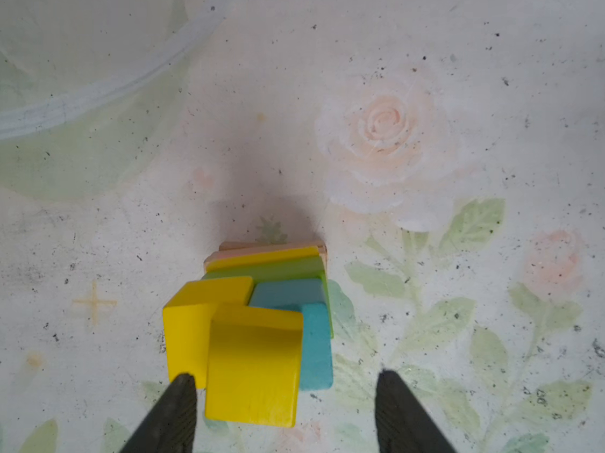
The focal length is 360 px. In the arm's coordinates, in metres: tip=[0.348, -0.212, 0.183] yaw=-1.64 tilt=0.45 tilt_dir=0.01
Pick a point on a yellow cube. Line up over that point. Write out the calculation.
Yellow cube: pixel (255, 337)
Going straight down, the gripper lands at: (286, 359)
Gap right in the image ≈ -0.010 m
Gap up in the image ≈ 0.006 m
Image right, in the arm's axes = (cos(yaw), sin(yaw)) = (cos(-1.64), sin(-1.64)) = (-0.069, -0.998)
Image up, in the arm's axes = (-sin(yaw), cos(yaw)) = (0.998, -0.069)
Move = gap right × image right + gap up × image up = -0.010 × (-0.069, -0.998) + 0.006 × (0.998, -0.069) = (0.007, 0.010) m
New position = tip + move = (0.348, -0.212) + (0.007, 0.010) = (0.355, -0.202) m
Length of the move = √(0.007² + 0.010²) = 0.012 m
Lined up before moving (within 0.02 m)? 0.012 < 0.02, so yes
